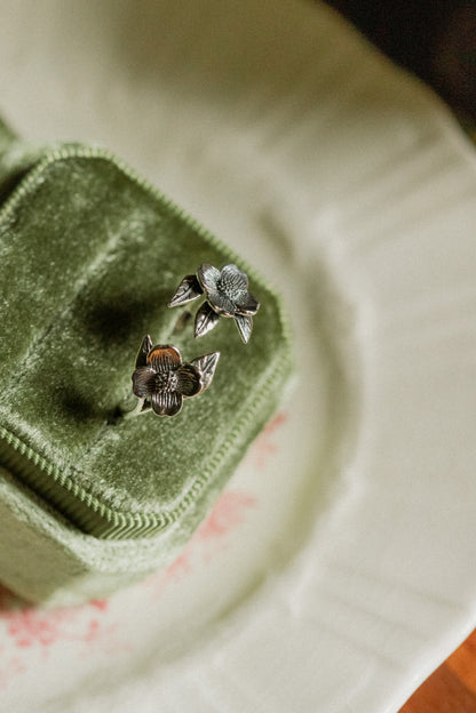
Along the camera's viewing axis, the sterling silver jewelry at (x=219, y=298) is 7in out.
For point (x=53, y=439) versus point (x=282, y=606), closer to the camera is point (x=53, y=439).
The range from the camera to point (x=143, y=298) is 8in.
Point (x=53, y=439) and point (x=143, y=298) are 1in apart.
Point (x=50, y=387) lies at roughly 7in from the camera.
